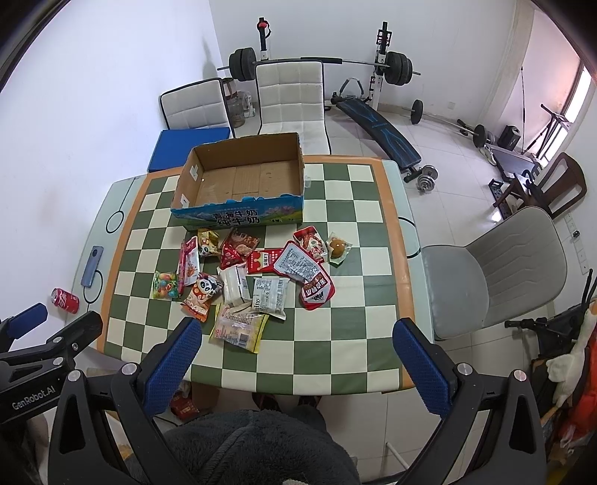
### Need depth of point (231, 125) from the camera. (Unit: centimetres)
The estimated depth of point (231, 125) from the camera is 127.3 cm.

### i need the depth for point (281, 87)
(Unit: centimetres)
In this image, the depth of point (281, 87) is roughly 112.6 cm.

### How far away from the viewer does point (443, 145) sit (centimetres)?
From the lens, point (443, 145) is about 187.8 cm away.

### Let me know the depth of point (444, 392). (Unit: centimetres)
Measured from the camera, point (444, 392) is 6.2 cm away.

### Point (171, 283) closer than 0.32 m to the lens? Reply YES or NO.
NO

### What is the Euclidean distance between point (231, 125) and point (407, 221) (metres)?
distance from point (231, 125) to point (407, 221) is roughly 1.232 m

